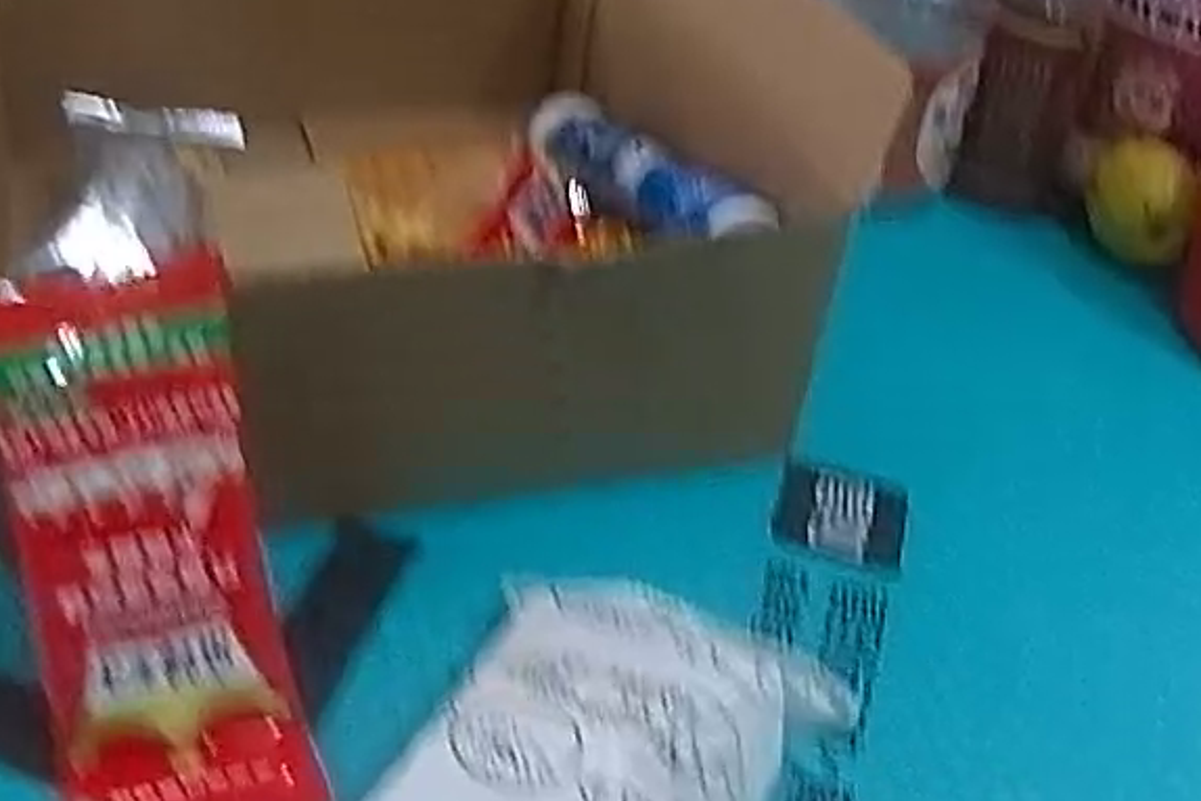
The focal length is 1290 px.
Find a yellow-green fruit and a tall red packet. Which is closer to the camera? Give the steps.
Yellow-green fruit: pixel (1143, 201), depth ~ 46.4 cm
Tall red packet: pixel (145, 563), depth ~ 27.2 cm
Comparison: 27.2 < 46.4
Closer to the camera: tall red packet
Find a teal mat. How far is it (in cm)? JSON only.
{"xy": [1143, 630], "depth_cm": 34.0}
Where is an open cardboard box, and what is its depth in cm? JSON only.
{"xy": [515, 354], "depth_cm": 31.2}
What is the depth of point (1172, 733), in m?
0.314
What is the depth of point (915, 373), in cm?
41.9
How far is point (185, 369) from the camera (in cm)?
26.8
